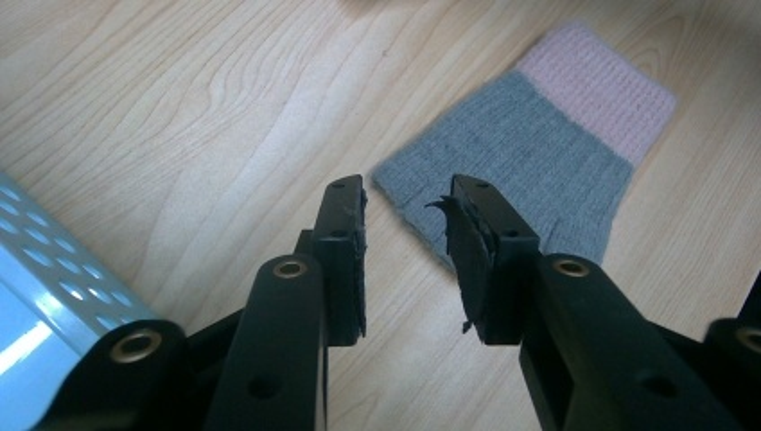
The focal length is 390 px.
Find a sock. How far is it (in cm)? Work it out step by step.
Pixel: (550, 133)
Opposite edges: (482, 87), (605, 242)
Size in pixels = √((605 - 482)² + (242 - 87)²) = 198 px
True size ≈ 10.3 cm
Depth = focal length · true size / size in pixels = 390 · 10.3 / 198 = 20.3 cm
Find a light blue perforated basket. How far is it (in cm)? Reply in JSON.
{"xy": [67, 300], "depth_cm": 8.9}
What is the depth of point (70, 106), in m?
0.18
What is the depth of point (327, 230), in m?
0.08
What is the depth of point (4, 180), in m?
0.16
